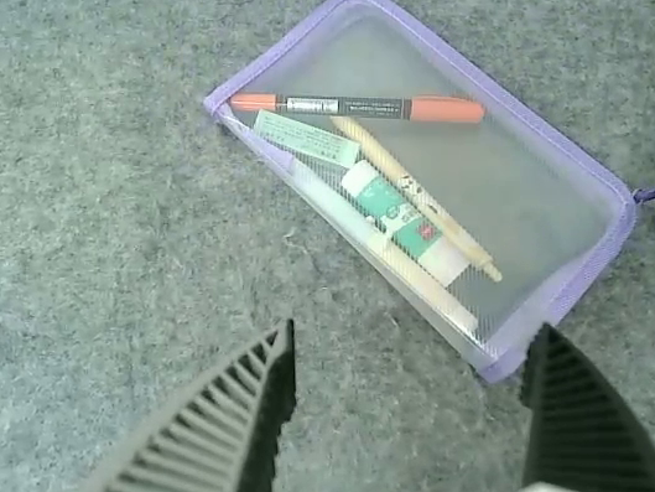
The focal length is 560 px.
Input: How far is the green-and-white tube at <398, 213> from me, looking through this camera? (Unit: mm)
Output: 314 mm
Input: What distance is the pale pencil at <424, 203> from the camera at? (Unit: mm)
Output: 315 mm
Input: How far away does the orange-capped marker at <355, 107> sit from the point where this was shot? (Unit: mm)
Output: 329 mm
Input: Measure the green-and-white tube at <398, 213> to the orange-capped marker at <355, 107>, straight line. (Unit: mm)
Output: 70 mm
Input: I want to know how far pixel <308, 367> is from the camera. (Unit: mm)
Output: 298 mm
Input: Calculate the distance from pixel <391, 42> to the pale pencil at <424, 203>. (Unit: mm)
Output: 103 mm
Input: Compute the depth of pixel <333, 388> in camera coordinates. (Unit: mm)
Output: 296 mm
